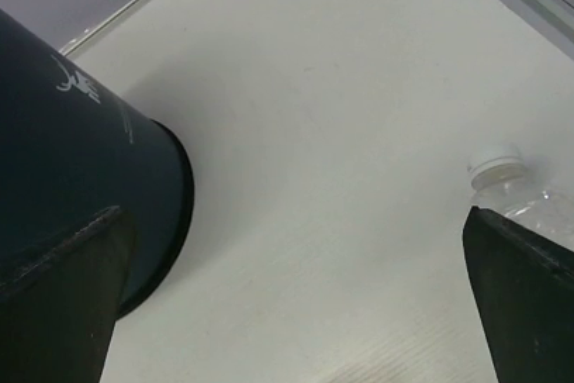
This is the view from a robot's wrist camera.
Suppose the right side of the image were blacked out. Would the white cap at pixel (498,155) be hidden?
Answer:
Yes.
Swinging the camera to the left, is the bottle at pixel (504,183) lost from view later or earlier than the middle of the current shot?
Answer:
Earlier.
